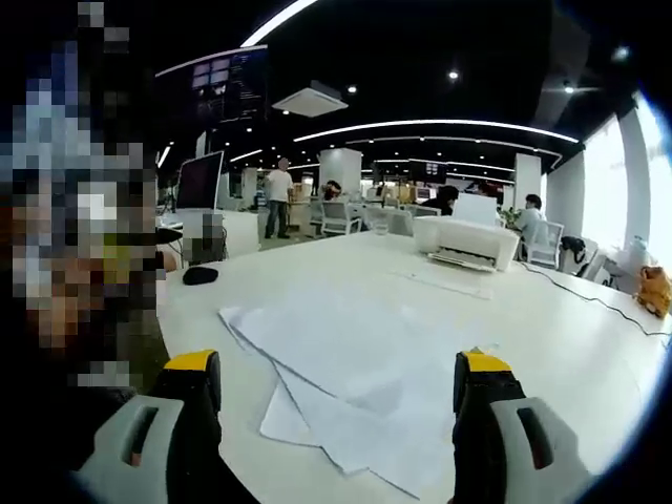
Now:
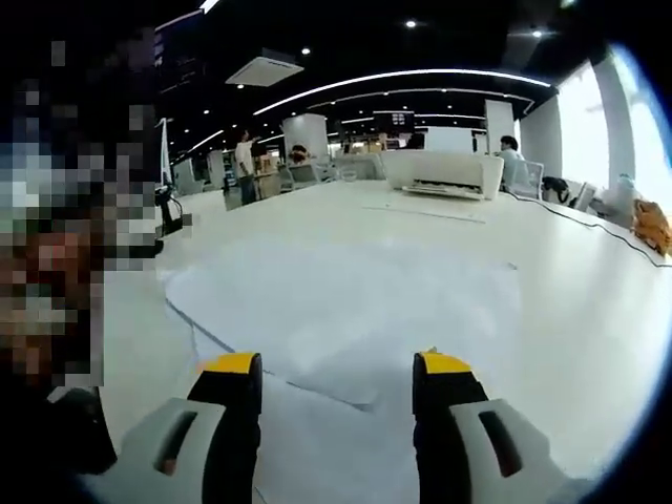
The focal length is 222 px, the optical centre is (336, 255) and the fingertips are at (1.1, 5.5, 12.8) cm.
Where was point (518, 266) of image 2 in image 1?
[519, 342]
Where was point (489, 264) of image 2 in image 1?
[495, 338]
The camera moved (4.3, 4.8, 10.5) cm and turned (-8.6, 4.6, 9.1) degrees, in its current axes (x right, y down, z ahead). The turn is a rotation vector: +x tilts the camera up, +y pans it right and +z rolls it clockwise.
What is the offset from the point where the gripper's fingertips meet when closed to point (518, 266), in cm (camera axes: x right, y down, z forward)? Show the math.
Match in image 1: (519, 342)
Lens distortion: too large to triangulate
Estimated depth ≈ 20.8 cm
Right of the camera ≈ 22.7 cm
Down from the camera ≈ 1.3 cm
Offset = (right, down, depth) − fingertips = (22.7, 1.3, 20.8) − (1.1, 5.5, 12.8) = (21.6, -4.2, 8.0) cm
Between the fingers? no
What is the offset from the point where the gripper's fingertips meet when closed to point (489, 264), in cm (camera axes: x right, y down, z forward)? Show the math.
Match in image 1: (495, 338)
Lens distortion: too large to triangulate
Estimated depth ≈ 22.2 cm
Right of the camera ≈ 18.6 cm
Down from the camera ≈ 1.0 cm
Offset = (right, down, depth) − fingertips = (18.6, 1.0, 22.2) − (1.1, 5.5, 12.8) = (17.5, -4.5, 9.4) cm
Between the fingers? no
